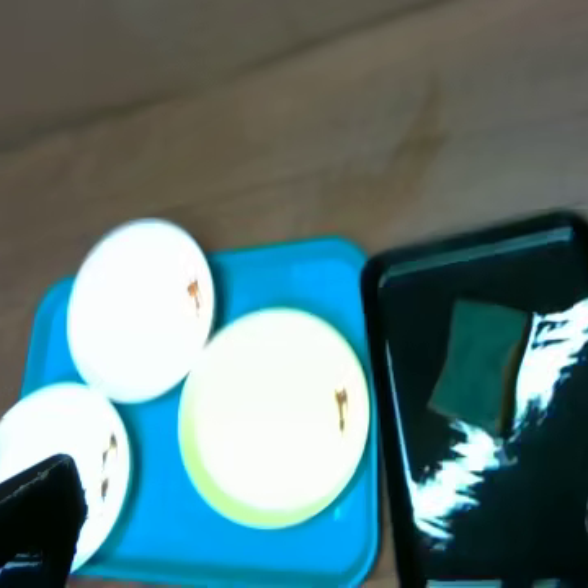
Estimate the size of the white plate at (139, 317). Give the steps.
Physical span ≈ 19.0 cm
Edge pixels: (91, 385), (188, 234)
Apparent span = sqrt((188 - 91)^2 + (385 - 234)^2) = 179 px
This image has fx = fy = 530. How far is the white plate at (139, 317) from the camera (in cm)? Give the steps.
Depth = focal length * physical span / apparent span = 530 * 19.0 / 179 = 56.3 cm
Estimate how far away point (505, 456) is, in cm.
40.0
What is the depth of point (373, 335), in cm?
45.1
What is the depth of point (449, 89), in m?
0.514
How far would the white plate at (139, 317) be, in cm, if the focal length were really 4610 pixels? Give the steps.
Depth = focal length * physical span / apparent span = 4610 * 19.0 / 179 = 489.3 cm
